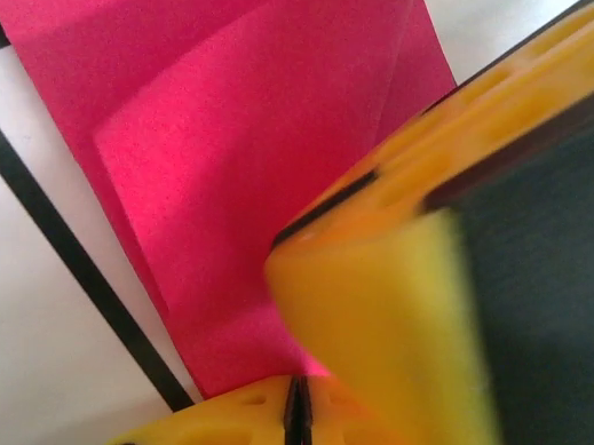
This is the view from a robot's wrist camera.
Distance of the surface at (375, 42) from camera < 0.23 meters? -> Yes.
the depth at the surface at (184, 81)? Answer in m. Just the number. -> 0.08
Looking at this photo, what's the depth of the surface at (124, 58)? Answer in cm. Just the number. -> 8
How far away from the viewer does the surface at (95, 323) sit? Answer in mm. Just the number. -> 77
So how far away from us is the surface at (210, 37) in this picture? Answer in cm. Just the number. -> 9
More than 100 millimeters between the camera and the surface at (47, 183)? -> No.
